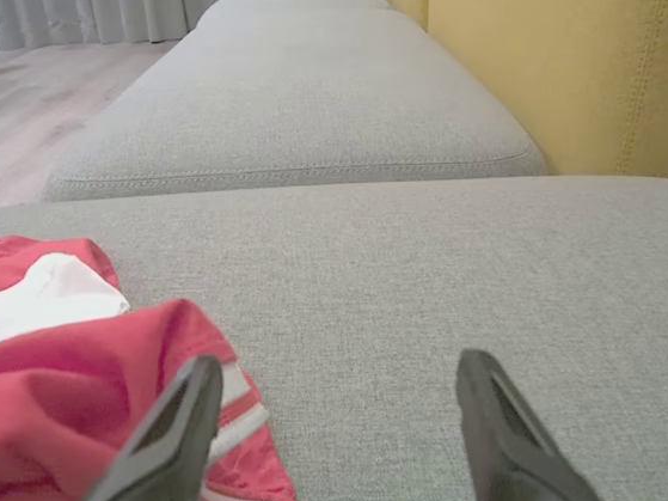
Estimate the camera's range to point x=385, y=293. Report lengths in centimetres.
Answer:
Roughly 30 cm.
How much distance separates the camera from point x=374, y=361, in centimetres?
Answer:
Roughly 25 cm.
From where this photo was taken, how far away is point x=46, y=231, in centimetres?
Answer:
38 cm, roughly.
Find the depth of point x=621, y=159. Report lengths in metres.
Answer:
About 0.59 m from the camera.
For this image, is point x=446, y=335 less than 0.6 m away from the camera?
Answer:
yes
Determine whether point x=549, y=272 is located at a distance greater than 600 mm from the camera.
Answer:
no
